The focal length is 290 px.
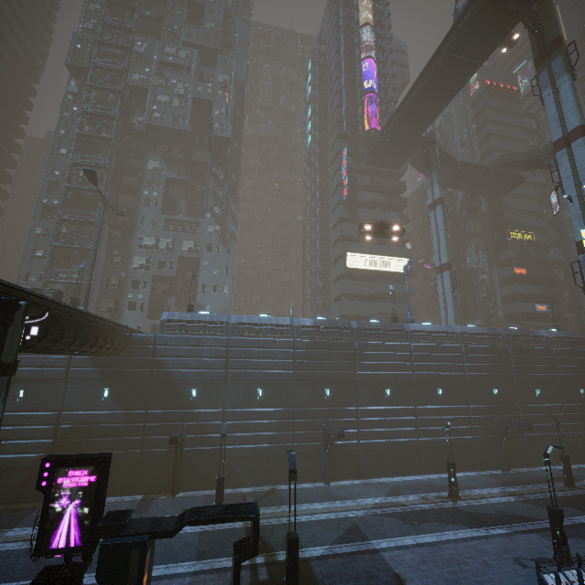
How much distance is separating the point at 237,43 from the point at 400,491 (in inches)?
2689

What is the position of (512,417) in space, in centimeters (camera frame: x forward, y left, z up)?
(3003, -2257, -1281)

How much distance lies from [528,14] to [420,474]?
42726 mm

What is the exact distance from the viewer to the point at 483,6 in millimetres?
26328

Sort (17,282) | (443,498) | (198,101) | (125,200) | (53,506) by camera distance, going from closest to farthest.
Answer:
(53,506)
(443,498)
(17,282)
(125,200)
(198,101)

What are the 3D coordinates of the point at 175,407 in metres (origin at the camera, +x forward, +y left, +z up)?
(23.83, 9.57, -9.35)

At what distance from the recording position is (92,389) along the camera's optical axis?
22.9 m

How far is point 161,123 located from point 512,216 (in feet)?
190

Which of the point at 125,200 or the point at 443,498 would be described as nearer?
the point at 443,498

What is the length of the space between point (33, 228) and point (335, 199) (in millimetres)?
41762

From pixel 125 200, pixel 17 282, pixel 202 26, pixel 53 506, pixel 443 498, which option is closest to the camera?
pixel 53 506

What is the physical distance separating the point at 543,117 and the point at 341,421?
84578 mm

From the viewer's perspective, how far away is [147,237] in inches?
1593

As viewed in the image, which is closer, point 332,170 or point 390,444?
point 390,444

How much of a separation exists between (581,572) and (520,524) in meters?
7.04

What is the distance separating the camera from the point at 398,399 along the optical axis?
28062mm

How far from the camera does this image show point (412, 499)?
21984 millimetres

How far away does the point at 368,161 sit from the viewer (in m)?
45.6

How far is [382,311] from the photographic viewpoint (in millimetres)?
42562

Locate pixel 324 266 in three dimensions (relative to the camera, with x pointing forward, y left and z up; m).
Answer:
(50.56, -5.61, 4.50)

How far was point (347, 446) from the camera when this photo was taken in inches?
1017

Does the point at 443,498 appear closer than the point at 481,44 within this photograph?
Yes

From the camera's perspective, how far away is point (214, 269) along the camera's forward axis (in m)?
41.2
